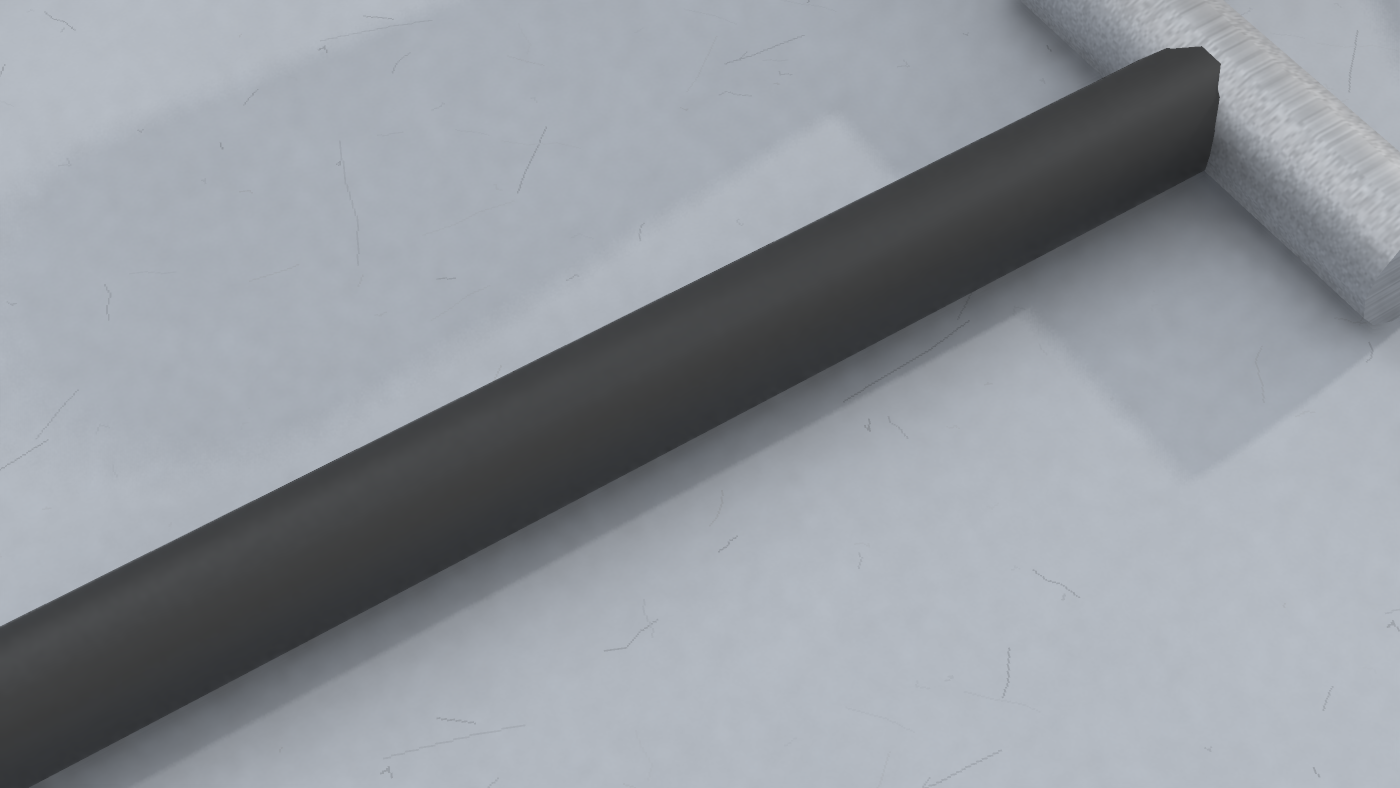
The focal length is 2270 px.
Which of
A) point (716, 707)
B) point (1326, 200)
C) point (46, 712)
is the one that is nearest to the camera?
point (46, 712)

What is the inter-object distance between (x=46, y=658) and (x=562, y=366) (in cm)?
9.6

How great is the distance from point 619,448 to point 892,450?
0.052 m

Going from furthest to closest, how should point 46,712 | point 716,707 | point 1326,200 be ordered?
1. point 1326,200
2. point 716,707
3. point 46,712

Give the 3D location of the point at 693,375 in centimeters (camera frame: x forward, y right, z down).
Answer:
(38.8, -0.1, -0.3)

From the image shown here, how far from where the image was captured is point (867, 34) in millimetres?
471

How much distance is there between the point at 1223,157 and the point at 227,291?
190 mm

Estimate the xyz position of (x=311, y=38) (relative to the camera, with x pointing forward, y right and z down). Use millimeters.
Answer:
(471, -81, -74)

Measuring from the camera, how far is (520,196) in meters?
0.443

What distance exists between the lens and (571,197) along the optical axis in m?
0.443

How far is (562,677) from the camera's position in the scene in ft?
1.236

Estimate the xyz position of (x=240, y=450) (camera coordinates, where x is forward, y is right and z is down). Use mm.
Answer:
(406, -82, 10)

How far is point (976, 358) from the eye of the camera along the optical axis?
1.372 ft

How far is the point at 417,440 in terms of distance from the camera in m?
0.375

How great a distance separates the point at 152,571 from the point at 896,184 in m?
0.149

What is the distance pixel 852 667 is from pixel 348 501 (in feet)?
0.288

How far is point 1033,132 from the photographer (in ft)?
1.371

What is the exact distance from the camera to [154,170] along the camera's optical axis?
0.448 meters

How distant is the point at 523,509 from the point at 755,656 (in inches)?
1.81

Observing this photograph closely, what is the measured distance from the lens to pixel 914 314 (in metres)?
0.409

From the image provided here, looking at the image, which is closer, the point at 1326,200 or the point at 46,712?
the point at 46,712

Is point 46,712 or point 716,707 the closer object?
point 46,712
